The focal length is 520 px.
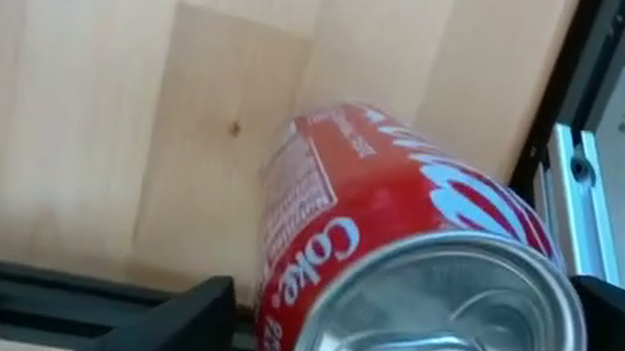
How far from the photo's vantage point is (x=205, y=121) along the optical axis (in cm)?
19.6

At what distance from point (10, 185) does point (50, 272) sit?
3.6cm

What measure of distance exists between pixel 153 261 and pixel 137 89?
0.067m

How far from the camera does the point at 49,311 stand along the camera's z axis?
0.190 m

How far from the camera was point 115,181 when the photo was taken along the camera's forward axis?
0.652 ft

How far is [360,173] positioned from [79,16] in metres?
0.131

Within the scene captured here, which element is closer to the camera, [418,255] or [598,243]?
[418,255]

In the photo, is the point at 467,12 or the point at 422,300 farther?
the point at 467,12

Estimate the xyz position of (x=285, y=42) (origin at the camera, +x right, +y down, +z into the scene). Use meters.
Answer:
(-0.009, -0.047, 0.191)

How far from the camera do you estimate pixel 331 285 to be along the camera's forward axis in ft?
0.265

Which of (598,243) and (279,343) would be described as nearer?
(279,343)

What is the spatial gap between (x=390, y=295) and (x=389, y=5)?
136 millimetres

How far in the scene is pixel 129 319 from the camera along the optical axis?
0.639 feet

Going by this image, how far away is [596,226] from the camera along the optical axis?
7.41 inches

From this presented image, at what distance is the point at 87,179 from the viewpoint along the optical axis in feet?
0.649

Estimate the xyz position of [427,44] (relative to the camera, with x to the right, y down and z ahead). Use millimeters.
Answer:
(43, -49, 196)

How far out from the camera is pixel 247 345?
8.10 inches

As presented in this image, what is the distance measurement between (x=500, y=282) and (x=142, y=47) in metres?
0.150

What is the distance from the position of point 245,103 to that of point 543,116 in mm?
120

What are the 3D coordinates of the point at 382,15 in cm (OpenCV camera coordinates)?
(2.6, -5.8, 19.1)

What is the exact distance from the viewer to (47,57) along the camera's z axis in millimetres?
184
